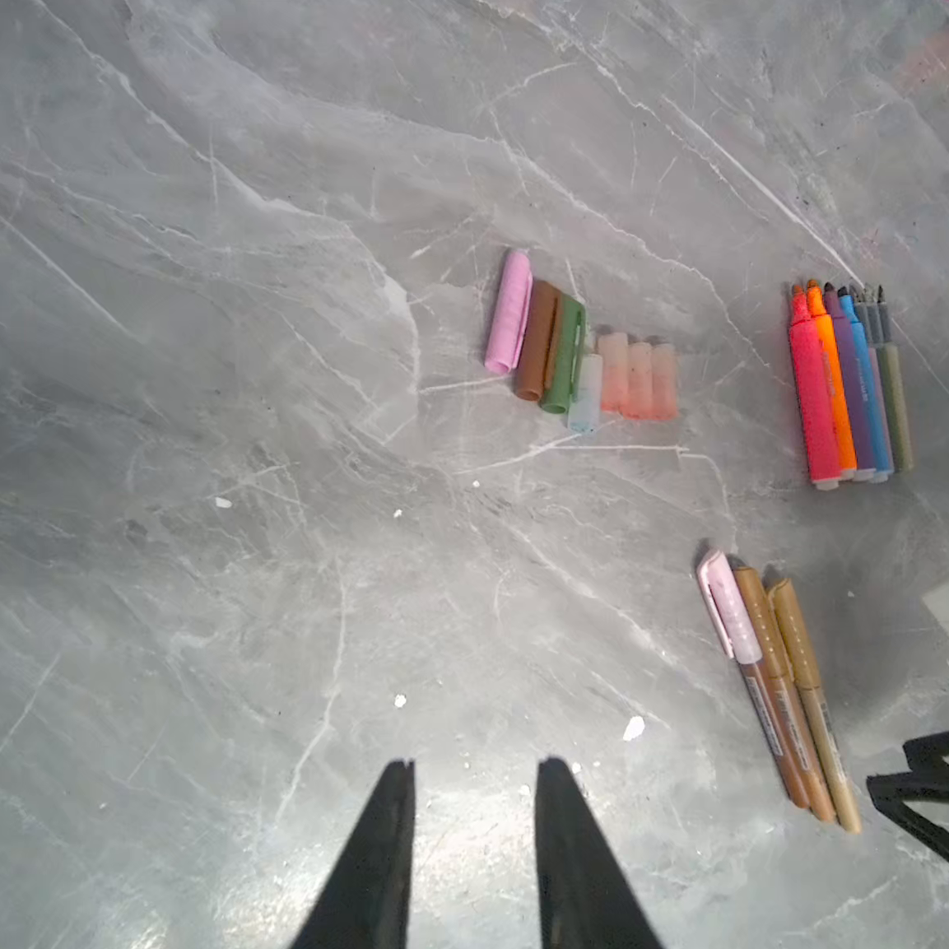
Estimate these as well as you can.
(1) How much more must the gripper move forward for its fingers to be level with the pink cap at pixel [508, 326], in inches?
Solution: approximately 8.2in
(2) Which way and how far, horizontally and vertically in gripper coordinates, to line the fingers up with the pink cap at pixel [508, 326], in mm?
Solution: 17mm right and 30mm up
